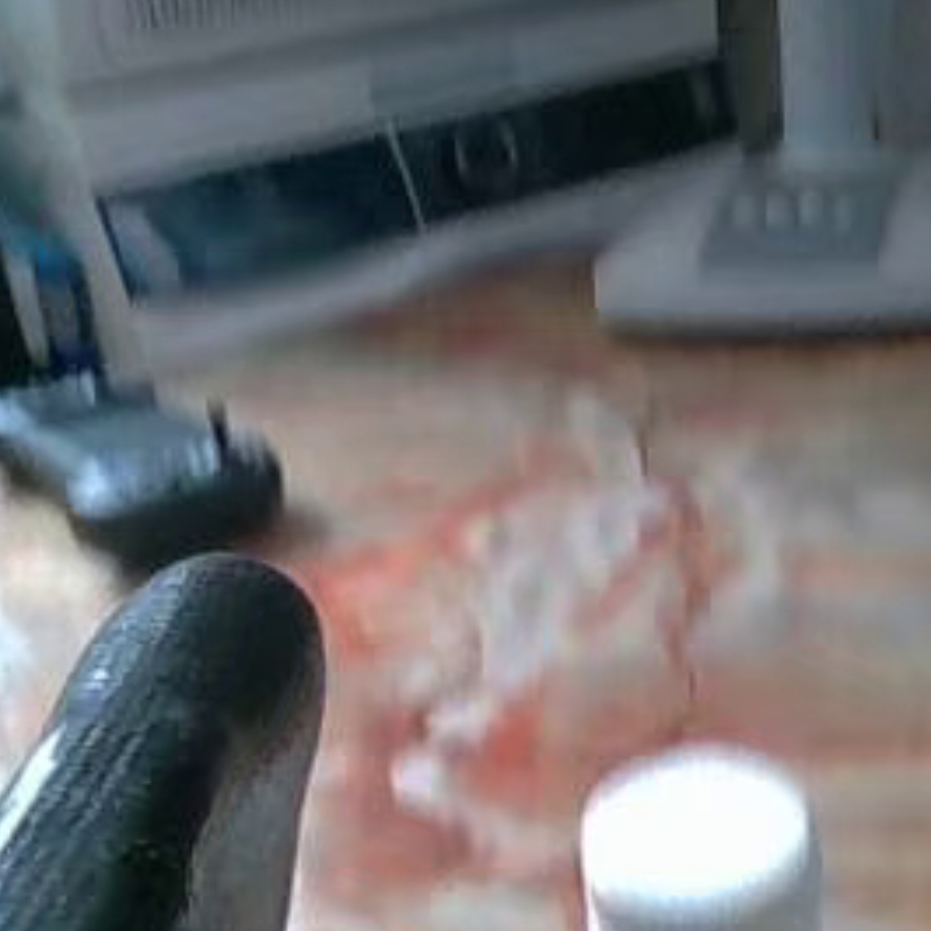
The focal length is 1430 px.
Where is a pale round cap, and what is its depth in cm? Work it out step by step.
Position in the image: (701, 876)
Edges: (585, 891), (817, 860)
Apparent size = √((817 − 585)² + (891 − 860)²) = 234 px
Physical size ≈ 2.8 cm
Depth = focal length × physical size / apparent size = 1430 × 2.8 / 234 = 17.1 cm
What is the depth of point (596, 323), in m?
0.841
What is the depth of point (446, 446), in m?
0.683
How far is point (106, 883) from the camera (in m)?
0.065
